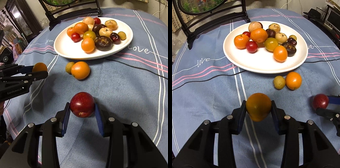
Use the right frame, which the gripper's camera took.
Q1. Determine the distance from the bright orange @ (294,81) to the dull orange @ (258,106). (Unit: centimetres)
A1. 9.3

Q2. Would the dull orange @ (258,106) be farther from the viewpoint than the small yellow-green fruit @ (279,82)? Answer yes or no.
A2. no

Q3. Distance of point (306,41) from the lens? (Unit: centimetres)
A3. 22.9

Q4. Tell me how far into the scene the bright orange @ (294,81) sits, measured from the camera. (Unit: centimetres)
A4. 14.6

Q5. Along the viewing direction, how far away is point (248,45)? (Unit: centimetres)
A5. 19.1

